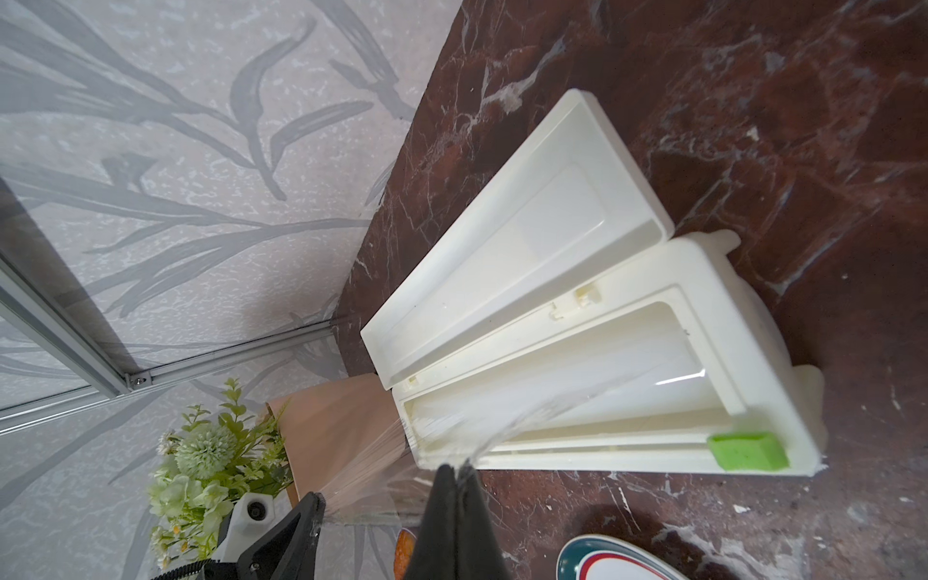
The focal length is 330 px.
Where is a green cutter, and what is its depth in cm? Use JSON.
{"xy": [747, 450], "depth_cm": 12.4}
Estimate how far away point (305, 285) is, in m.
0.644
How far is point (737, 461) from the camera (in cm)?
12.8
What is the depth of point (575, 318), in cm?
17.4
